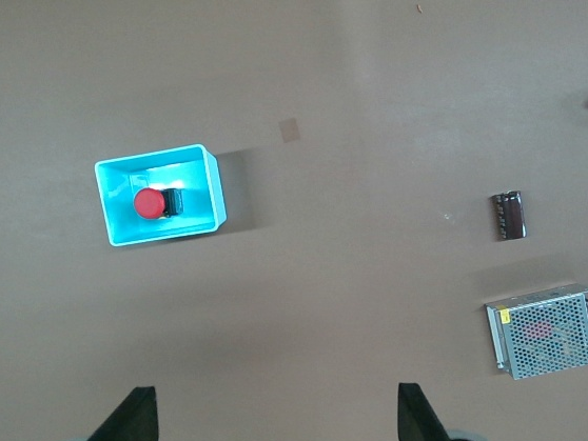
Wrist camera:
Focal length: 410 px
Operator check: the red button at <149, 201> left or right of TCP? Left.
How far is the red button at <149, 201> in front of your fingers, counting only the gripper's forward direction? Roughly 349 mm.
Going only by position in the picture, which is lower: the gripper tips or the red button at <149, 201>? The gripper tips.
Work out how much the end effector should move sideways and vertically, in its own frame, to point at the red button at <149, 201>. Left 184 mm, up 80 mm.
